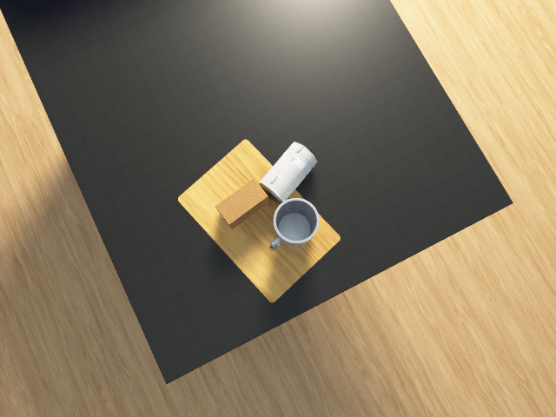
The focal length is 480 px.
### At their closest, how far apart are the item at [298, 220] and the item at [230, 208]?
approx. 3.6 centimetres

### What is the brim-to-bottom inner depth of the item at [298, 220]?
approx. 11.1 centimetres

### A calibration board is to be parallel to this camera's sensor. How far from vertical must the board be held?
approx. 79 deg

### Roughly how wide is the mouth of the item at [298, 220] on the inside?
approx. 7.7 centimetres

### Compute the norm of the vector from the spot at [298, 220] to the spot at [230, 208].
approx. 15.2 centimetres

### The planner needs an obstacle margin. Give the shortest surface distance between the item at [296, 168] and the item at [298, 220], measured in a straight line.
approx. 1.4 centimetres

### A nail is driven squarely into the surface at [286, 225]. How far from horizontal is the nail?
approx. 90 deg

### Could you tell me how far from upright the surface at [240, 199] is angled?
approx. 90 deg

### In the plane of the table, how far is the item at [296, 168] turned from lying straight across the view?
approx. 51 deg

